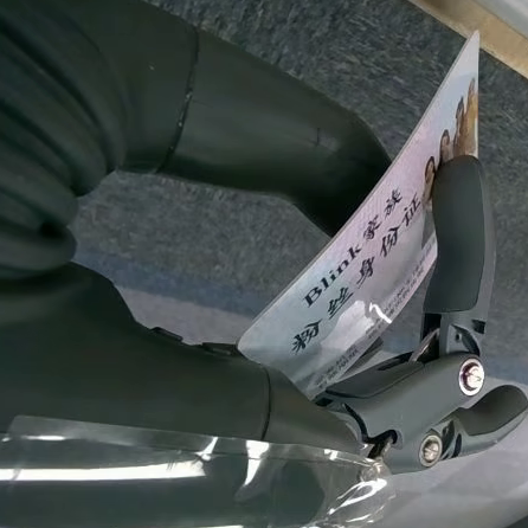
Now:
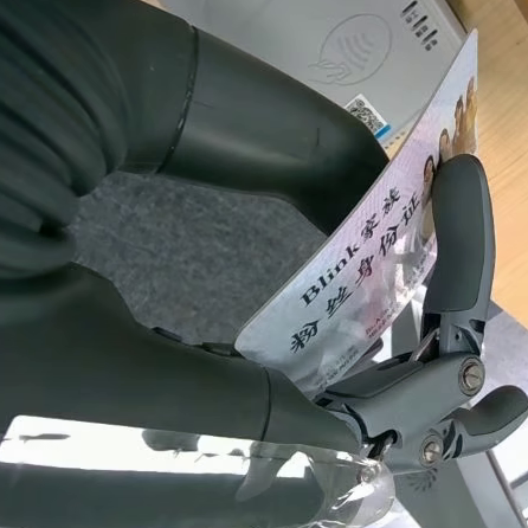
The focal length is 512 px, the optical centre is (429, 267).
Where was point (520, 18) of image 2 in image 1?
out of view
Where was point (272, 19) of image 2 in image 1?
out of view
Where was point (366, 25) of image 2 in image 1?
out of view
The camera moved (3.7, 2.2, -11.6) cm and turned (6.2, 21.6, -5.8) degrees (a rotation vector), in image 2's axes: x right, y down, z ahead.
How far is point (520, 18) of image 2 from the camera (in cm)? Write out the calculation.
Same point in image 1: out of view, so can't triangulate
Estimated depth ≈ 27.1 cm
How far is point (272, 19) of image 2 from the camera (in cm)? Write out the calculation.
Same point in image 1: out of view, so can't triangulate
Estimated depth ≈ 20.7 cm
